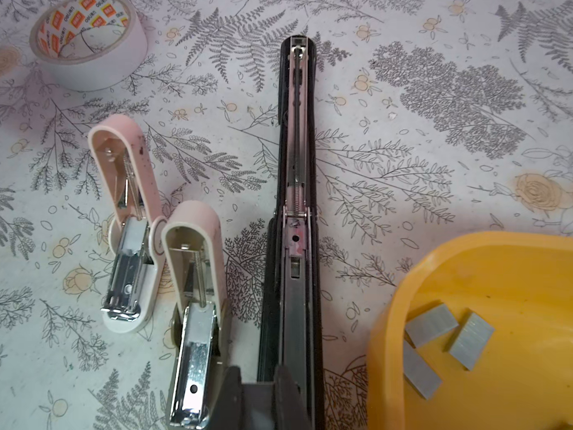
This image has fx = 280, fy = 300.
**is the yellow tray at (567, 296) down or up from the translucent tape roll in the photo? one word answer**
down

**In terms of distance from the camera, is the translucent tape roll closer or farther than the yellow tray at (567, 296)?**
farther

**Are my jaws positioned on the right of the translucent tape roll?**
Yes.

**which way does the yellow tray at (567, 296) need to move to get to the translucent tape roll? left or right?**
left

